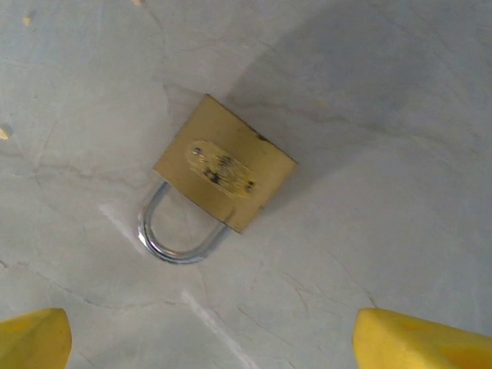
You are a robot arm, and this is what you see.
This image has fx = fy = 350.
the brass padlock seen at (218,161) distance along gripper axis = 0.07 meters
